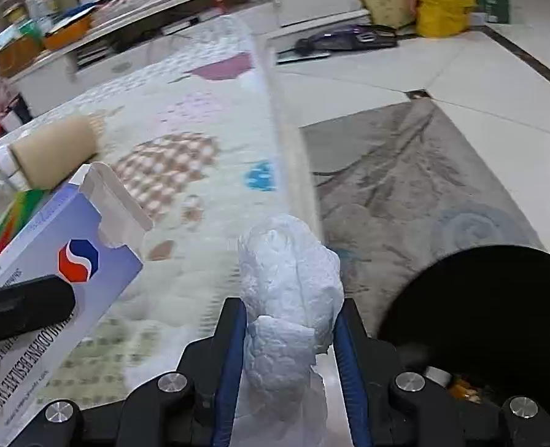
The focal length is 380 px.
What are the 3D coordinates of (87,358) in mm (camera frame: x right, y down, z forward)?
(-117, 84, 205)

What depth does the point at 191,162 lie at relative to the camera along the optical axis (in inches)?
12.56

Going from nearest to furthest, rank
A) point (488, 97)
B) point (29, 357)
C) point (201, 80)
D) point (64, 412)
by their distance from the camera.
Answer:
1. point (64, 412)
2. point (29, 357)
3. point (201, 80)
4. point (488, 97)

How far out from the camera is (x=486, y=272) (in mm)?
286

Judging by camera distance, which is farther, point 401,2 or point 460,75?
point 401,2

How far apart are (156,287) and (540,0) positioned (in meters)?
2.952

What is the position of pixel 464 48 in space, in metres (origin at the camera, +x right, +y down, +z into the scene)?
(0.858, -0.793, 1.434)

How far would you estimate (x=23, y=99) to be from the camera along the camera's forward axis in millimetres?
1808

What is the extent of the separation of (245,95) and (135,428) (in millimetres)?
374

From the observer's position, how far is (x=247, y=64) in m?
0.459

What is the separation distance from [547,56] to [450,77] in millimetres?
585

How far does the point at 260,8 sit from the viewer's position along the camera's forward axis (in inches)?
62.37

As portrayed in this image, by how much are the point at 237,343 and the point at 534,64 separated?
5.685 ft

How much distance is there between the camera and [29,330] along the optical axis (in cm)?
11.7

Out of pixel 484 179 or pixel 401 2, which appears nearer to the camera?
pixel 484 179

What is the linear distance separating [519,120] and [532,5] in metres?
1.590

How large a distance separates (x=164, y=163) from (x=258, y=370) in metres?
0.260

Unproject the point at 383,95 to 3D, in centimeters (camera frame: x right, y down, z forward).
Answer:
(39.3, -46.4, 128.5)

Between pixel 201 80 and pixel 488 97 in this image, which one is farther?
pixel 488 97

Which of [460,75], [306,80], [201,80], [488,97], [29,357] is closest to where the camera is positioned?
[29,357]

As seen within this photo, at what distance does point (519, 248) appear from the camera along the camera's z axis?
0.262 metres

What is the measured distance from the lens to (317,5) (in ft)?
5.177

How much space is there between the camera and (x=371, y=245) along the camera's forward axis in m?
0.838
